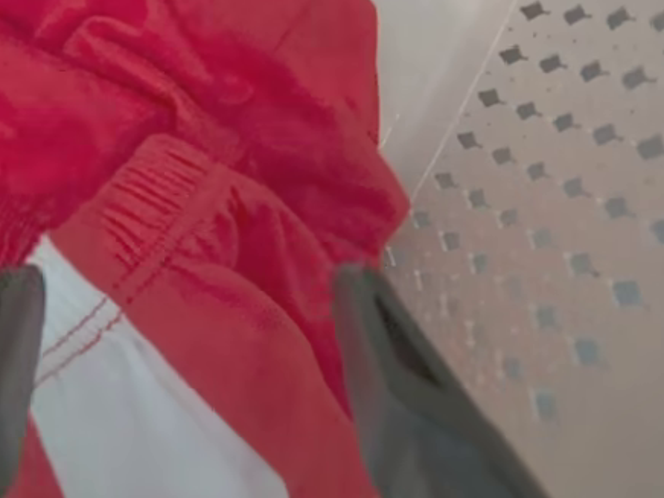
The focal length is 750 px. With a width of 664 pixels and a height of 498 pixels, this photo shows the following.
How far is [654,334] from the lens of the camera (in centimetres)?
12.0

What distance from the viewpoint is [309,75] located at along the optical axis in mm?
172

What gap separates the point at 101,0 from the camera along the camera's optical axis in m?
0.16

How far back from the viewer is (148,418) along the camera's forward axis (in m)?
0.12

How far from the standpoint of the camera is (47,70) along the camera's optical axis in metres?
0.15

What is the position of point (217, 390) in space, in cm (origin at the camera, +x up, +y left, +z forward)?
(-2.3, 1.9, 12.0)

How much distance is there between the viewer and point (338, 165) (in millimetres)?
173

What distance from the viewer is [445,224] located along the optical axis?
0.620 ft

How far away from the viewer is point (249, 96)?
0.551 ft

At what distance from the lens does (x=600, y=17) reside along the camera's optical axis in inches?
6.31
